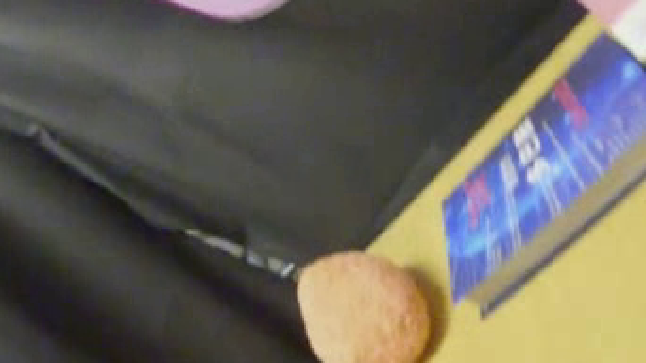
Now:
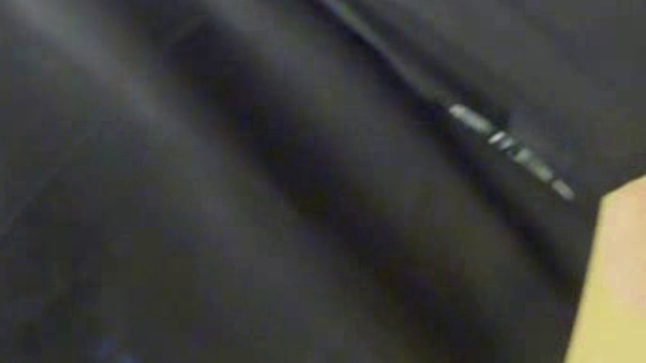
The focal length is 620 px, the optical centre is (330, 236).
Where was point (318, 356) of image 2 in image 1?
out of view
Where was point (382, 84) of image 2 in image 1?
[117, 221]
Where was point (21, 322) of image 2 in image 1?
out of view
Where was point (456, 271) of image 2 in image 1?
out of view
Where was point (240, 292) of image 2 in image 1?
out of view
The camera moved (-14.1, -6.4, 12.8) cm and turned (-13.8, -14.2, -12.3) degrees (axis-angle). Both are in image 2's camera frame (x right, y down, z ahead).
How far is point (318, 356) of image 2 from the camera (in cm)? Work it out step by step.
Same point in image 1: out of view, so can't triangulate
Depth ≈ 70.3 cm
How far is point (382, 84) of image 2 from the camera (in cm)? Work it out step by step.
Same point in image 1: (117, 221)
Lens distortion: too large to triangulate
Depth ≈ 86.6 cm
